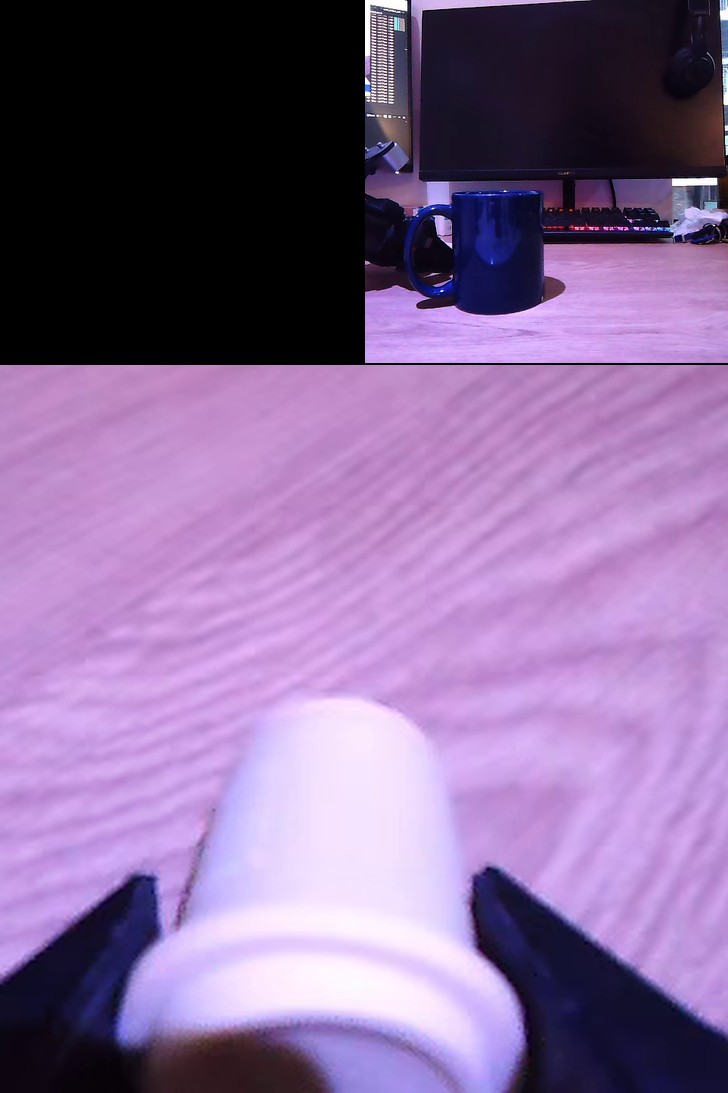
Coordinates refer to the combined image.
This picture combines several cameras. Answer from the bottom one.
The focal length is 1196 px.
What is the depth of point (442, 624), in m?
0.170
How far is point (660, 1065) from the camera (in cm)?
8.5
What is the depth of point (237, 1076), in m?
0.097
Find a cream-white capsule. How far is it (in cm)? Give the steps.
Position in the image: (325, 958)
Edge pixels: (118, 1029), (468, 911)
Size in pixels = sqrt((468 - 118)^2 + (1029 - 911)^2) = 369 px
Physical size ≈ 3.2 cm
Distance = focal length * physical size / size in pixels = 1196 * 3.2 / 369 = 10.4 cm
